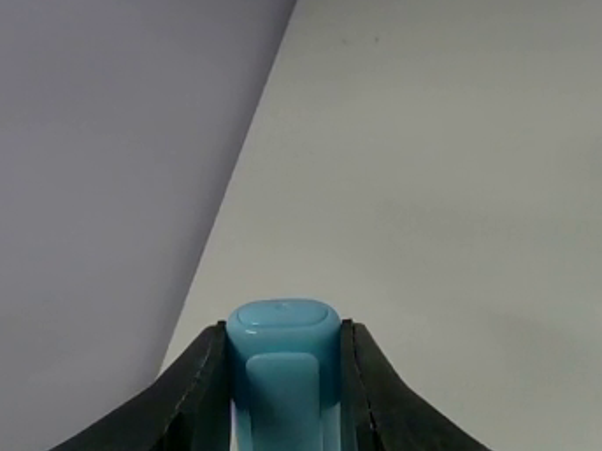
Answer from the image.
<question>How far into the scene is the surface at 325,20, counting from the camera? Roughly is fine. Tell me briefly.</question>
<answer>Roughly 28 in from the viewpoint.</answer>
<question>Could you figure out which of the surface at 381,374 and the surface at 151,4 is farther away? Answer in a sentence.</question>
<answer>The surface at 151,4 is more distant.</answer>
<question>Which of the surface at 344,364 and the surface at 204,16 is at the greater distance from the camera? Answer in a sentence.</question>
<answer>The surface at 204,16, it's more distant.</answer>
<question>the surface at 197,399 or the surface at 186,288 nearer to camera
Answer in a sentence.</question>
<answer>The surface at 197,399 is in front.</answer>
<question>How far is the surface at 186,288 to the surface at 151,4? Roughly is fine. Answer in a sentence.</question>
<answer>My estimate is 12 in.</answer>
